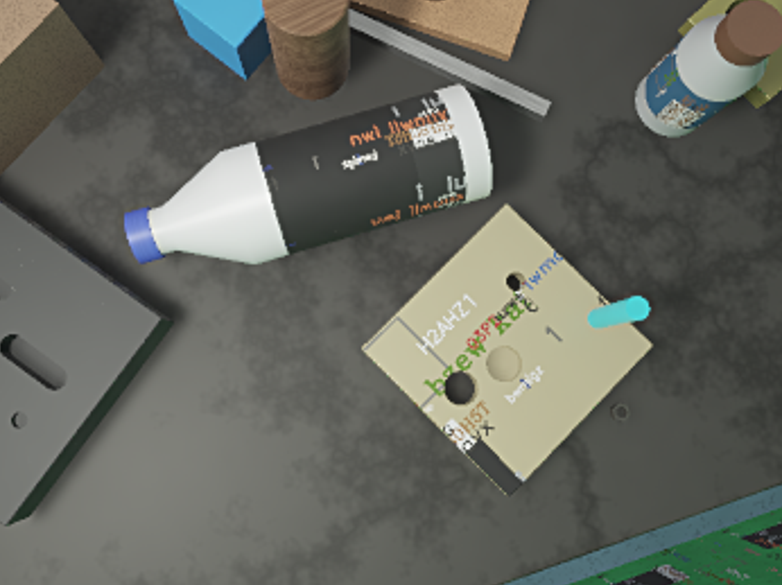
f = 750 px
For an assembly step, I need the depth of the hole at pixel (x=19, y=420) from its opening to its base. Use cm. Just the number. 0.5
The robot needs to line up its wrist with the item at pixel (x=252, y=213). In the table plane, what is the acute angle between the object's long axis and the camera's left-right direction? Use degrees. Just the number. 17
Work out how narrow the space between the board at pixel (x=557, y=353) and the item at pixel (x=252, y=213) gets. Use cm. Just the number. 1.4
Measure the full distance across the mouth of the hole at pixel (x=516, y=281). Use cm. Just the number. 1.2
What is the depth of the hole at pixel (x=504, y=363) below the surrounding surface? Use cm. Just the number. 0.8
